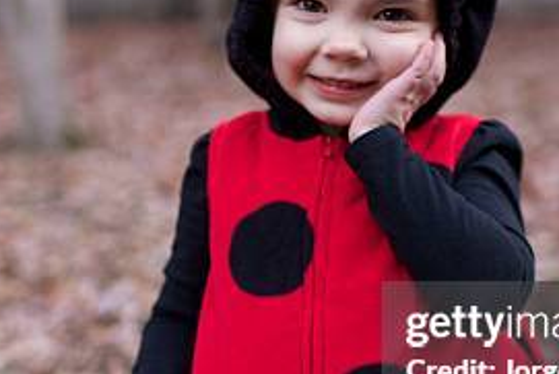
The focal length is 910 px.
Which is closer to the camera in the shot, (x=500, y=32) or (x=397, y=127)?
(x=397, y=127)

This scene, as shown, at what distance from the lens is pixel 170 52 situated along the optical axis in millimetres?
9035

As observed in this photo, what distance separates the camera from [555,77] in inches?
310

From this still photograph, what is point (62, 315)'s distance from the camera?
356 cm

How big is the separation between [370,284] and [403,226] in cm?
15

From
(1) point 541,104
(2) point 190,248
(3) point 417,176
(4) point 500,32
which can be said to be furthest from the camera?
(4) point 500,32

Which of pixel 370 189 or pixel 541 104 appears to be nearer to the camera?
pixel 370 189

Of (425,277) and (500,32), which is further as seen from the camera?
(500,32)

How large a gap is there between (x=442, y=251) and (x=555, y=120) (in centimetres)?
538

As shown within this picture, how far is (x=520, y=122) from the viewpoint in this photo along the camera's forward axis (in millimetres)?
6284

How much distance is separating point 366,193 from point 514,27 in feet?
33.9

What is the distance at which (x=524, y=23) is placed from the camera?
38.0ft

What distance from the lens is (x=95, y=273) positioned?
3922mm

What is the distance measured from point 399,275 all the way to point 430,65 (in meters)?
0.32

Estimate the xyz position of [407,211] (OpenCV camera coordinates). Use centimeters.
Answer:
(18, 3, 126)

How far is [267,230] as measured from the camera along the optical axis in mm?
1450

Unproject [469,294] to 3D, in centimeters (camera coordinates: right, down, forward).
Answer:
(28, 16, 134)

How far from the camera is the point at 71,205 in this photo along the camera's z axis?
4.72 m

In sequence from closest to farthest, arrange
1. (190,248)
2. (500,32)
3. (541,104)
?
(190,248), (541,104), (500,32)

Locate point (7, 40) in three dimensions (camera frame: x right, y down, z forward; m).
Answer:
(-1.67, -0.90, 5.57)

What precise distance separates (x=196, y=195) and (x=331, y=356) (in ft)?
1.30

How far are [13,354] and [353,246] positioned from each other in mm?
2227

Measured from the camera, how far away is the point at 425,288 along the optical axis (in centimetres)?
135
